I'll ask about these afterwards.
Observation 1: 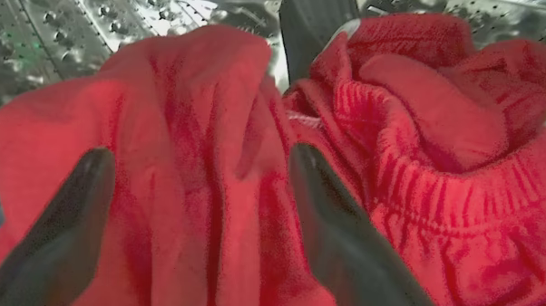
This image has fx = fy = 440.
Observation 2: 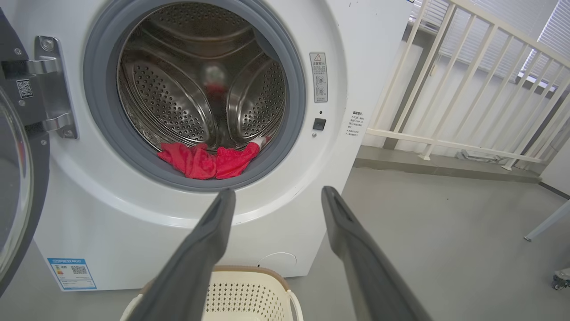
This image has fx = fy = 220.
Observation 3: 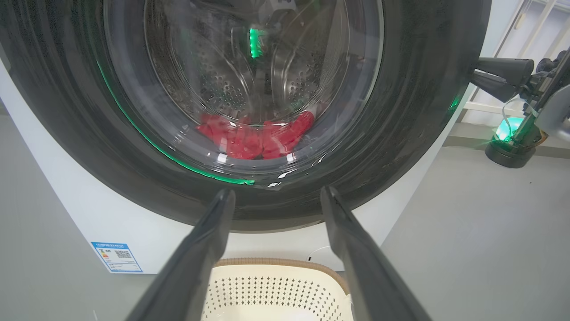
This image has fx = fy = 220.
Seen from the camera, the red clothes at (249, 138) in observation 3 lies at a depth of 359 mm.
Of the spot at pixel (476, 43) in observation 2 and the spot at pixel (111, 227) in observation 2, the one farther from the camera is the spot at pixel (476, 43) in observation 2.
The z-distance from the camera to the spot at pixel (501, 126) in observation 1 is 139 mm.
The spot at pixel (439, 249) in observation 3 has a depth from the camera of 665 mm.
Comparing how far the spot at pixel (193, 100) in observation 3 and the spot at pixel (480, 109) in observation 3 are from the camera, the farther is the spot at pixel (480, 109) in observation 3.
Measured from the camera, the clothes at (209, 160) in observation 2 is 452 mm away.
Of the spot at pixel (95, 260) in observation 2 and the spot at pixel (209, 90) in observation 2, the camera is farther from the spot at pixel (209, 90) in observation 2.
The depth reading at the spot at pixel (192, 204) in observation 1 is 126 mm.
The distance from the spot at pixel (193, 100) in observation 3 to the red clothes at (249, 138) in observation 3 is 109 mm.
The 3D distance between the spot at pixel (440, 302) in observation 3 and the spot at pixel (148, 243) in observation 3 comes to 685 mm.
